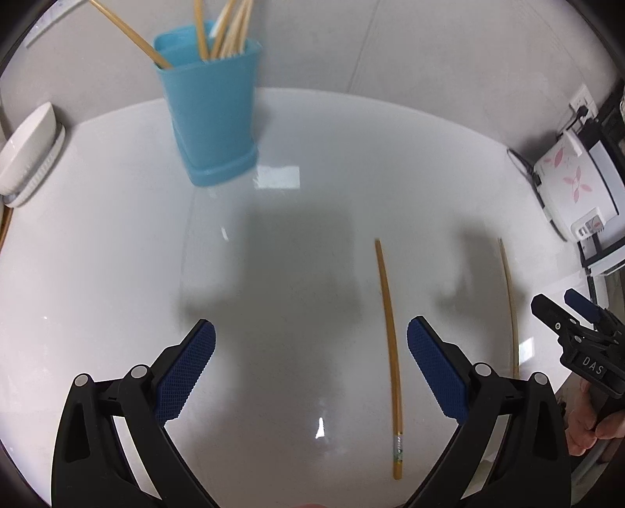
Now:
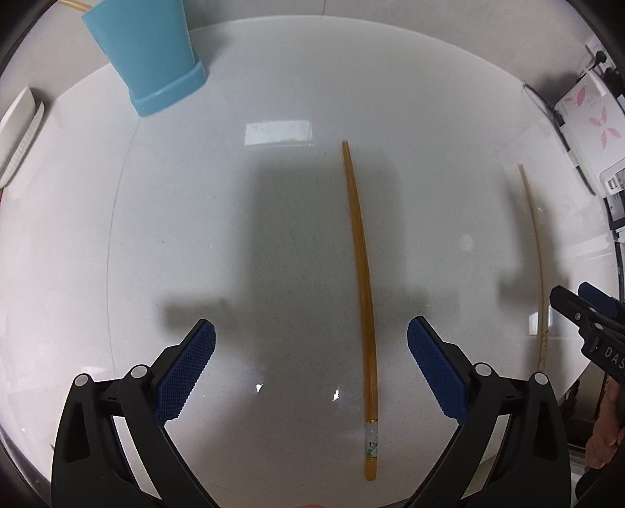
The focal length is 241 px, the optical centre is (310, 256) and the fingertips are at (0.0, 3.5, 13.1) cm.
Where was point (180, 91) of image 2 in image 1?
[235, 170]
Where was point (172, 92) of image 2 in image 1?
[229, 170]
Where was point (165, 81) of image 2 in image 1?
[223, 158]
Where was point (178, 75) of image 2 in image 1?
[236, 155]
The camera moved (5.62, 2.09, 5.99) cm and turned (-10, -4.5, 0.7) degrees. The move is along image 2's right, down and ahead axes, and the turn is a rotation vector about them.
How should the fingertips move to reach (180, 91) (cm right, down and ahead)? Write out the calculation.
In image 1: (235, 170)
Lens distortion: too large to triangulate
Estimated depth ≈ 15.3 cm
Right of the camera ≈ -11.6 cm
Down from the camera ≈ -14.7 cm
Offset = (right, down, depth) − fingertips = (-11.6, -14.7, 15.3) − (0.0, 3.5, 13.1) = (-11.6, -18.2, 2.2) cm
Would closing now pinch that exact spot? no
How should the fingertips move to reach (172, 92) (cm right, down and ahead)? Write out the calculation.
In image 1: (229, 170)
Lens distortion: too large to triangulate
Estimated depth ≈ 14.9 cm
Right of the camera ≈ -12.2 cm
Down from the camera ≈ -14.5 cm
Offset = (right, down, depth) − fingertips = (-12.2, -14.5, 14.9) − (0.0, 3.5, 13.1) = (-12.2, -18.0, 1.8) cm
Would closing now pinch that exact spot? no
